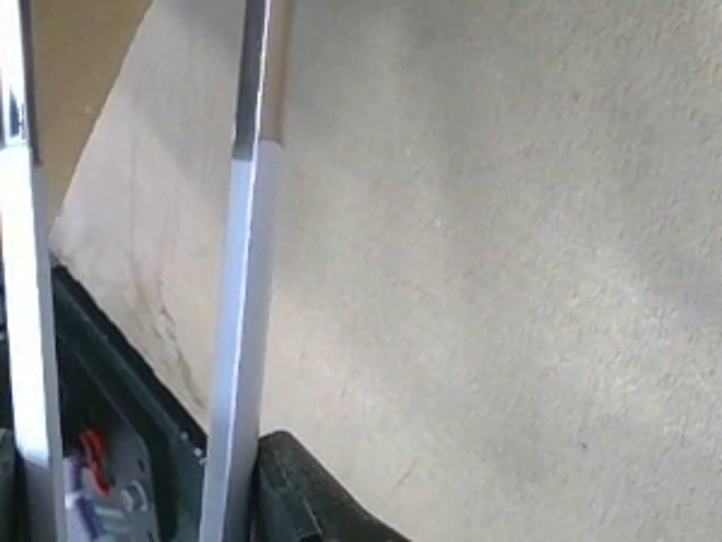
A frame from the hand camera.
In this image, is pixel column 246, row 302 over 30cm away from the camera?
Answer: Nope
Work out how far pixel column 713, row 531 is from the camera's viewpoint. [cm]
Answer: It's about 17cm away.
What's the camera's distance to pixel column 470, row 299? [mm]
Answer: About 208mm.
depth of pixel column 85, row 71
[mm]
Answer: Maybe 192mm.
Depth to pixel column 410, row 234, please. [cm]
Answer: It's about 22cm away.
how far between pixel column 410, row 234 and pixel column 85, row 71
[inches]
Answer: That's roughly 3in.
